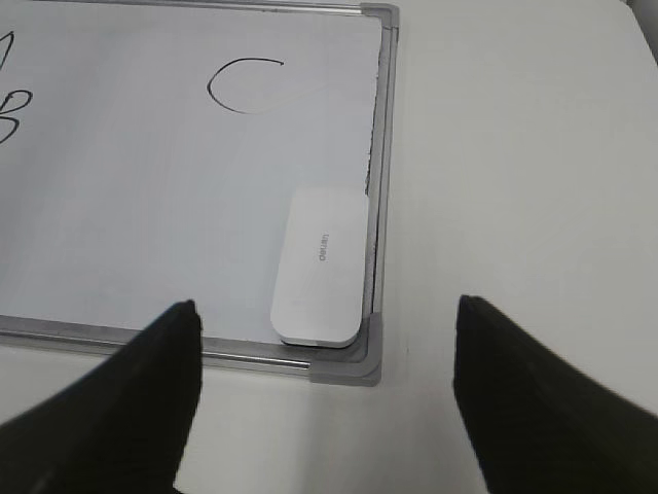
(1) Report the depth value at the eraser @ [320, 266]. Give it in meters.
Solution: 0.353 m
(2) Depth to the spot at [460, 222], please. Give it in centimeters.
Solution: 41.0 cm
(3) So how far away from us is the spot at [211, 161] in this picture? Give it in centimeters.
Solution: 44.9 cm
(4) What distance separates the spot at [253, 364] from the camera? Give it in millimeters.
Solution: 333 mm
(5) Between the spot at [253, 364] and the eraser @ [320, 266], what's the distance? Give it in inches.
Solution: 3.1 in
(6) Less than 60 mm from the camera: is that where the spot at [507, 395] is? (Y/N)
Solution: N
